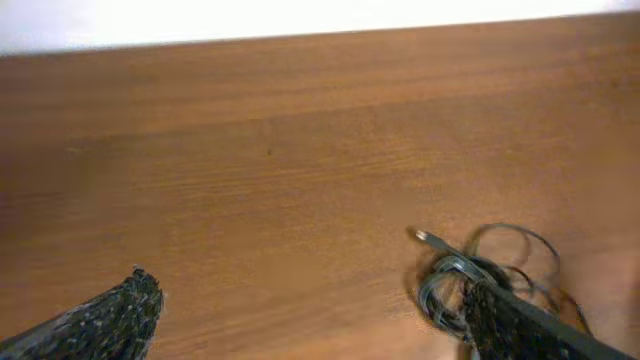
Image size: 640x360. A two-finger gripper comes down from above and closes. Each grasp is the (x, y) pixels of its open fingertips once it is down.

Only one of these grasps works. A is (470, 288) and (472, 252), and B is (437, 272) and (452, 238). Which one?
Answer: A

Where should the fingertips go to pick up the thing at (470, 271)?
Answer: [[475, 292], [477, 251]]

